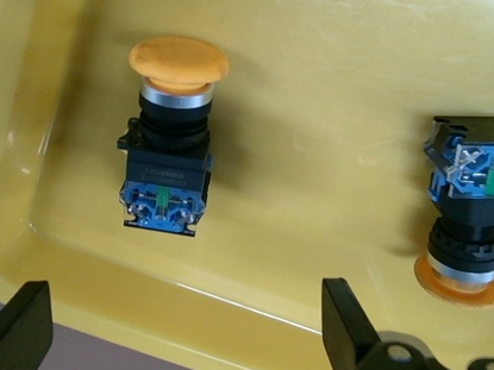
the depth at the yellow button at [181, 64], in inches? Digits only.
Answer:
7
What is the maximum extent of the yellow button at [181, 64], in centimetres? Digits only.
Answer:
4
